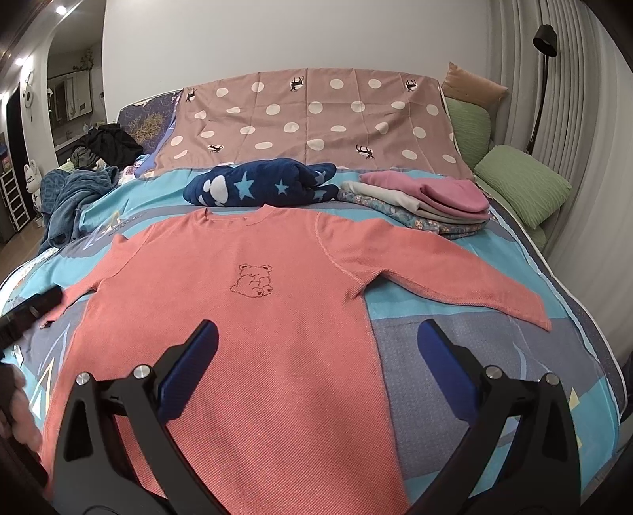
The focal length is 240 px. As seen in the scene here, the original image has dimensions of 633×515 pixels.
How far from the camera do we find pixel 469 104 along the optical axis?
98.9 centimetres

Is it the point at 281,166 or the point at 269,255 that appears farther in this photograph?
the point at 281,166

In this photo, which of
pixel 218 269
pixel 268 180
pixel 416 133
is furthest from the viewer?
pixel 416 133

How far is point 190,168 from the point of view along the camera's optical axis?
2.551 ft

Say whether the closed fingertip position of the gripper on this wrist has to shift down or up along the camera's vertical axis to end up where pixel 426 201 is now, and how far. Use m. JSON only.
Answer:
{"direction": "up", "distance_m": 0.113}

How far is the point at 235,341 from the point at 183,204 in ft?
1.684

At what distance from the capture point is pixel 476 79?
0.857 metres

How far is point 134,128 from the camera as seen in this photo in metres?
1.001

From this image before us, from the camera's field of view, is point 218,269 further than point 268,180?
No

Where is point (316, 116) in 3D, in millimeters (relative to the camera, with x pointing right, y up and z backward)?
(-2, 617, -1002)

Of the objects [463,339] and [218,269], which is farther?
[218,269]

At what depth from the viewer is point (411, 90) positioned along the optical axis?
98.7cm

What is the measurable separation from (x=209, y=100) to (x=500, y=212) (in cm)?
140.8

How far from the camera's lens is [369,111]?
3.263 feet

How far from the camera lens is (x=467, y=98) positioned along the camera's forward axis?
0.978m

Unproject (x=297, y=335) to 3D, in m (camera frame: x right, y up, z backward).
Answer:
(-0.019, -0.082, -0.225)

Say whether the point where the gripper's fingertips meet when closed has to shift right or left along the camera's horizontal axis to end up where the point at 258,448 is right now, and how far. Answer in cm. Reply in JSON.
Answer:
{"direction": "left", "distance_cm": 4.6}

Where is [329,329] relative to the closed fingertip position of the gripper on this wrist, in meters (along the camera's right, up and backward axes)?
(0.011, -0.041, -0.102)

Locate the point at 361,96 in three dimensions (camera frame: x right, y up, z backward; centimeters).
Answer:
(21.9, 75.4, -100.5)

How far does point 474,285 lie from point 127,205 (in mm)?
979

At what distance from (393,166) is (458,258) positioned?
613 mm

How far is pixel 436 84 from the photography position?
0.985 meters

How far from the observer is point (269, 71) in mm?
1033

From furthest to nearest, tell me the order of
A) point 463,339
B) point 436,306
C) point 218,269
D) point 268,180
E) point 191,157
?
point 191,157, point 268,180, point 218,269, point 436,306, point 463,339

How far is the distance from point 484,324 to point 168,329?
1.179 ft

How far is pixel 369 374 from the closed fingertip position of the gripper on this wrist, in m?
0.105

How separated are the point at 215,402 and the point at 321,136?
957 mm
